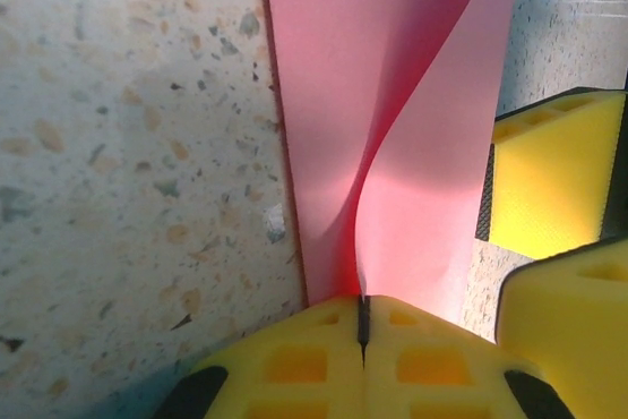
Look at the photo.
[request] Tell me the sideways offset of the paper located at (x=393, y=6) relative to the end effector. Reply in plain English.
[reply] My estimate is 0.5 centimeters to the right.
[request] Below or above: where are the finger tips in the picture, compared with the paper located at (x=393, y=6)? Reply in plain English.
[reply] In the picture, the finger tips are below the paper located at (x=393, y=6).
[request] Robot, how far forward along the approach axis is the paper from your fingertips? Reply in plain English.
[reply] About 2.3 centimeters along the axis.
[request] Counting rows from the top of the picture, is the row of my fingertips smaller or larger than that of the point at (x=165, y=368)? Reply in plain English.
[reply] The row number is smaller for the fingertips.
